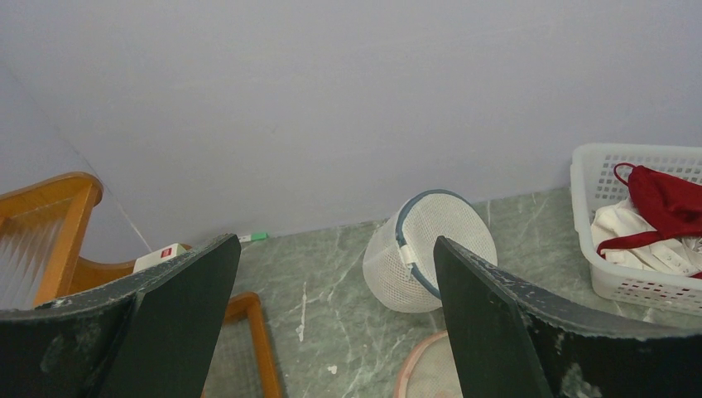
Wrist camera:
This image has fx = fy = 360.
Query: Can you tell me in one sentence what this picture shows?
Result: Two dark gripper fingers reach toward a white mesh container with grey-blue trim, with a basket of red and white fabric items on the right and wooden-framed objects on the left, all in front of a plain pale wall.
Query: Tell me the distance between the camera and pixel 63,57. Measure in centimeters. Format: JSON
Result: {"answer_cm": 47.8}
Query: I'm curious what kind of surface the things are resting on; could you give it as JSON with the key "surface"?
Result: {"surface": "grey-green marble-patterned surface with pale veins"}
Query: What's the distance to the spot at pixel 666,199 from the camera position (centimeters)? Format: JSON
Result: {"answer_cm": 51.0}
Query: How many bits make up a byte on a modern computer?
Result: Eight bits
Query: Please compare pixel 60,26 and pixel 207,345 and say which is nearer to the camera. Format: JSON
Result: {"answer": "pixel 207,345"}
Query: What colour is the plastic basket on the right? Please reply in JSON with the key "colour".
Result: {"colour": "white"}
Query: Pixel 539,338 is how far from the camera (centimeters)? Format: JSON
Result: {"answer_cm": 6.7}
